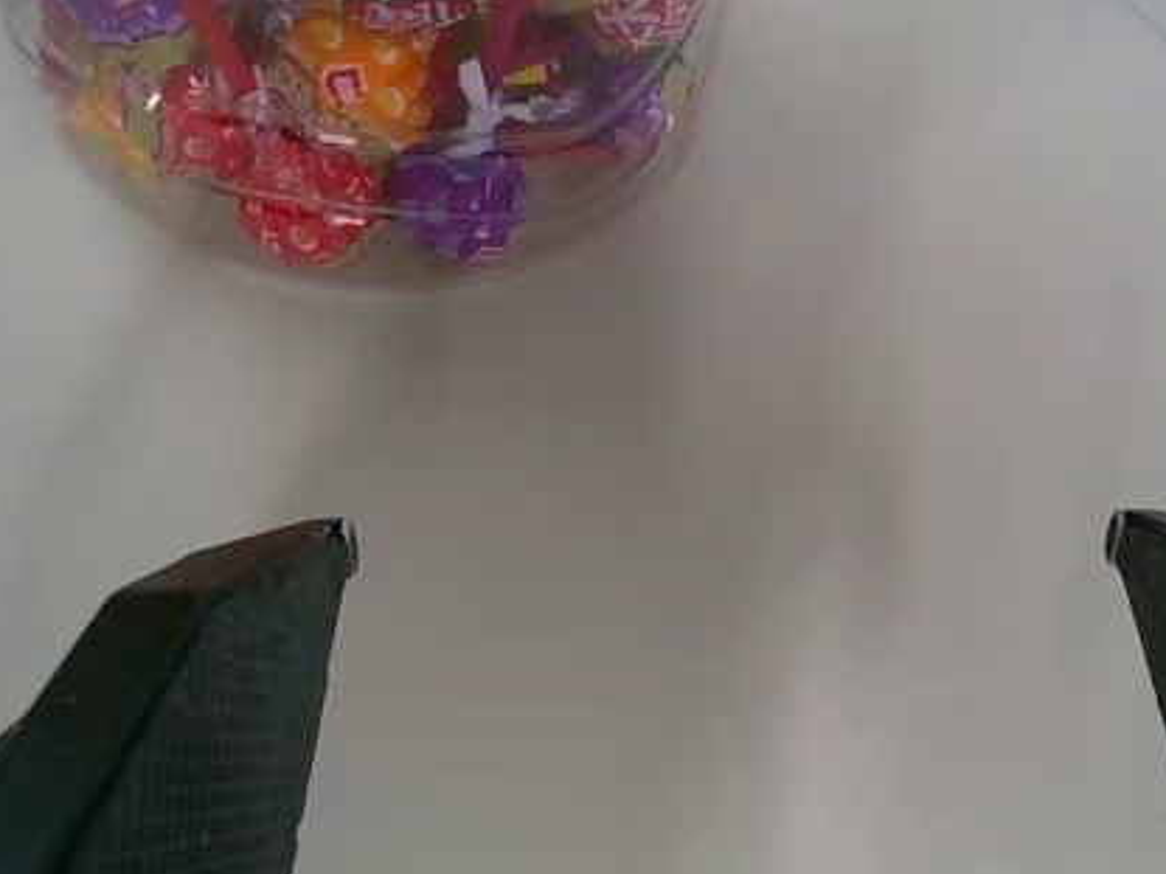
1. In the real world, how wide is the purple lollipop located at (459,203)?
(A) 1.1 cm
(B) 2.1 cm
(C) 7.8 cm
(D) 4.0 cm
B
